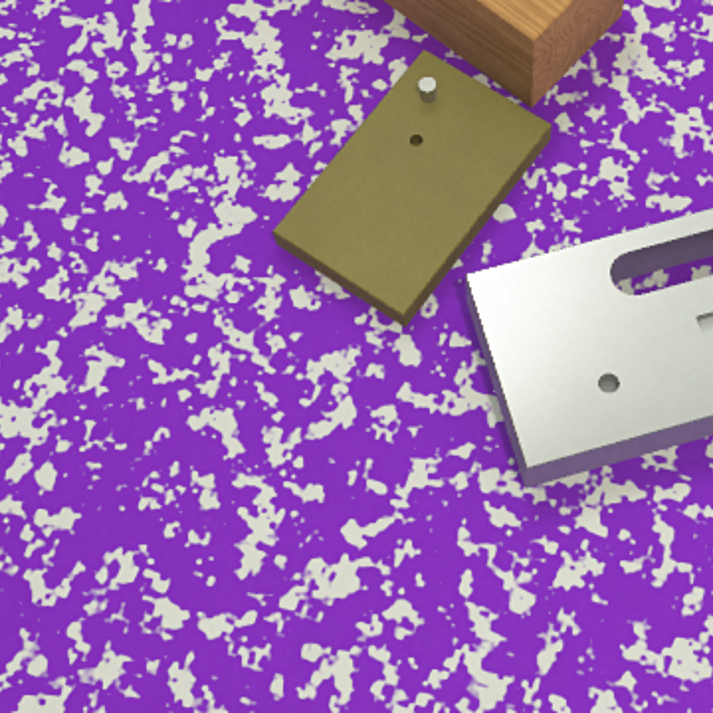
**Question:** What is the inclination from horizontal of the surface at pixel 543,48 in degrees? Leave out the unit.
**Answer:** 90

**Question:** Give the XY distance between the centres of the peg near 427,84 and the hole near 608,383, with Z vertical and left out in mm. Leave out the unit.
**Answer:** 146

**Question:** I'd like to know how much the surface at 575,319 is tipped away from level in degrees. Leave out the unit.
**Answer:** 0

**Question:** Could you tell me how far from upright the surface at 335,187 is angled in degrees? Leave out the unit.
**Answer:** 90

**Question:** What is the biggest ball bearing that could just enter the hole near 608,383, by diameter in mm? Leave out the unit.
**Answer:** 8

